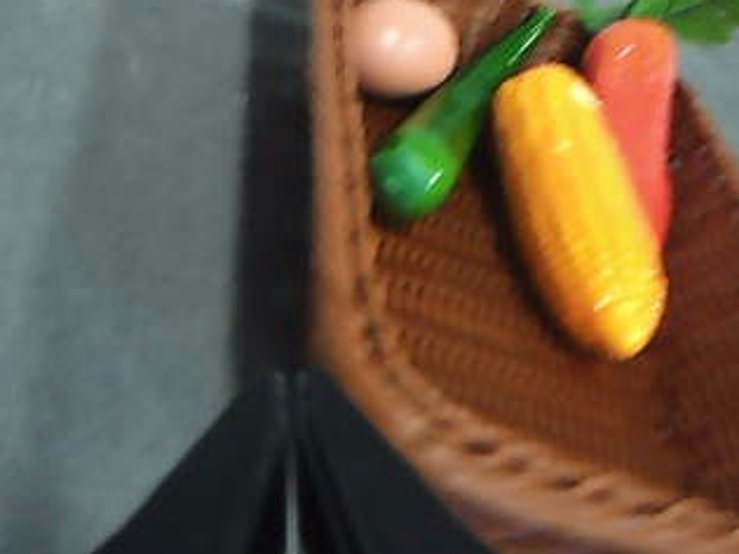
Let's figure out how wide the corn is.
2 inches
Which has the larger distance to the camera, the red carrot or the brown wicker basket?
the red carrot
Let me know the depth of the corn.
15 inches
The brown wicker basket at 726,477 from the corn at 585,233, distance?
4 inches
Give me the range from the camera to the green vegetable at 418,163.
14 inches
